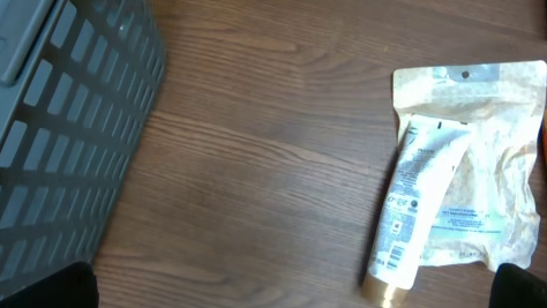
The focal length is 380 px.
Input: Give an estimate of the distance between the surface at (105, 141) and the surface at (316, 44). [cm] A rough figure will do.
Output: Around 27 cm.
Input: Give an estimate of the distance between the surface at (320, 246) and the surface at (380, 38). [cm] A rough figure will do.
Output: Around 26 cm.
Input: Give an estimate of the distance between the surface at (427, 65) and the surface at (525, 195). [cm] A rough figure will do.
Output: Around 19 cm.
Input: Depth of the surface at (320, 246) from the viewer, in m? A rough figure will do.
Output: Around 0.43 m.
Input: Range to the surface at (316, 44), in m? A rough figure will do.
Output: Around 0.46 m.
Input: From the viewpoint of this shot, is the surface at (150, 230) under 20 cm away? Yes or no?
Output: No.
